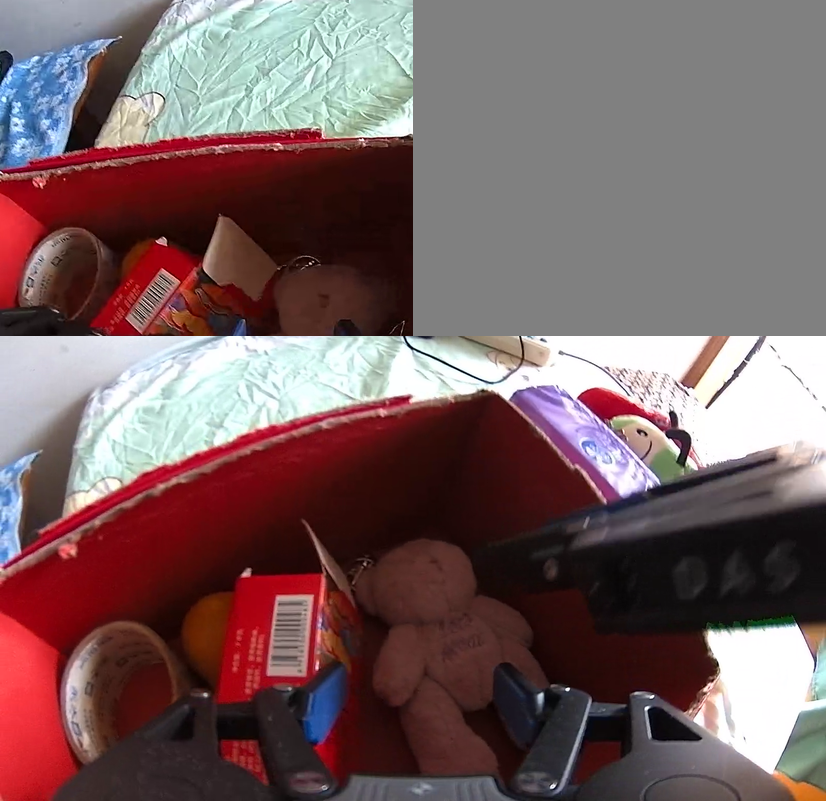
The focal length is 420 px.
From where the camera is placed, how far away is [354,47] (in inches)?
15.65

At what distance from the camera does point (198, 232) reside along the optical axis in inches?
10.89

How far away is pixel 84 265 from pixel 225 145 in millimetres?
198

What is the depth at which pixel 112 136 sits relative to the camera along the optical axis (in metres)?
0.445

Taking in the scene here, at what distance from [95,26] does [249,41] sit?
341 mm

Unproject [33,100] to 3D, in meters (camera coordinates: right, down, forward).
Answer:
(-0.252, -0.101, 0.583)

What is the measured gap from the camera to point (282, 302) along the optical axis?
22.8 cm

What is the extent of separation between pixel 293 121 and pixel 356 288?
18.4cm

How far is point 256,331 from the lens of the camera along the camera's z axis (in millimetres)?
238

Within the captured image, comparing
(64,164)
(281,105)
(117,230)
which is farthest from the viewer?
(281,105)

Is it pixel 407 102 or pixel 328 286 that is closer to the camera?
pixel 328 286

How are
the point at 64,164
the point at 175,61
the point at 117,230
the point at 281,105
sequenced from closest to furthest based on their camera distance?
the point at 64,164 < the point at 117,230 < the point at 281,105 < the point at 175,61

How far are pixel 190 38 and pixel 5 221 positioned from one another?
0.990 feet

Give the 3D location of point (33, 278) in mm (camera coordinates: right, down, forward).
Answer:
(-136, 80, 307)

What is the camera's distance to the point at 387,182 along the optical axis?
196mm

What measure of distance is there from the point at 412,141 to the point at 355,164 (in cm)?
3.1

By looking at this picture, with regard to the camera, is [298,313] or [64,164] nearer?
[298,313]

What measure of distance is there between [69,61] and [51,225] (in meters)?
0.349

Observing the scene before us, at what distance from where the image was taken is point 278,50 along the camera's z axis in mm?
430

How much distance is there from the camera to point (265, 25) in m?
0.464

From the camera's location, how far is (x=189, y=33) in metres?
0.496

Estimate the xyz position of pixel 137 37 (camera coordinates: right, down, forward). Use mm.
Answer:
(-117, -213, 679)

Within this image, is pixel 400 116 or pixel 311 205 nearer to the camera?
pixel 311 205
